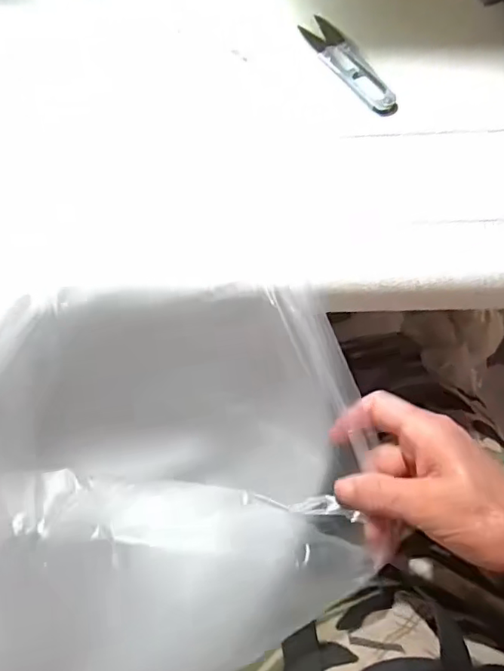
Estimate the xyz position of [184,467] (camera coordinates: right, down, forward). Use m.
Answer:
(-0.047, 0.093, 0.402)

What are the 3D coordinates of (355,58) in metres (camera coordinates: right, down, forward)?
(0.070, -0.188, 0.392)

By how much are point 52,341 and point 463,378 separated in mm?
353

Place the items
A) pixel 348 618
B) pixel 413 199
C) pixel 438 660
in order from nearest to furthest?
pixel 438 660, pixel 348 618, pixel 413 199

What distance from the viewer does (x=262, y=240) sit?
393mm

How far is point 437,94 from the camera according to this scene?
0.396m

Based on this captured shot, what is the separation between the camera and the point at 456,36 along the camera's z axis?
0.403m

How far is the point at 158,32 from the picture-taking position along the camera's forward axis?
1.329 feet

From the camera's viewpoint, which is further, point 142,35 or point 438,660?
point 142,35

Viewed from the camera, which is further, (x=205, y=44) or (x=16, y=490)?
(x=205, y=44)

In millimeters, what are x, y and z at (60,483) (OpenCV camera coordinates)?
(-109, 85, 328)

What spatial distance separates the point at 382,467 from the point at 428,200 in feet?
0.583

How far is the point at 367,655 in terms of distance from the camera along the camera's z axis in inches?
12.07

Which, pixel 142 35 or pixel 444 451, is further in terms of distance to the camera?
pixel 142 35

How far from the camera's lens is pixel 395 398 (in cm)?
33.3

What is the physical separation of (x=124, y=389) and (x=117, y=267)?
0.261 feet

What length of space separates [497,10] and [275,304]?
0.269 m

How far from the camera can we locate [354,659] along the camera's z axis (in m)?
0.308

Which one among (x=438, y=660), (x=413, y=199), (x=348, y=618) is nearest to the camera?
(x=438, y=660)

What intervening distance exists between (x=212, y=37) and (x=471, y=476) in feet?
1.103

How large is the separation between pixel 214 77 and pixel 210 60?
13 mm

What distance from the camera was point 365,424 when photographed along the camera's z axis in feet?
1.101

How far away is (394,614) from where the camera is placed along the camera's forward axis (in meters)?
0.342
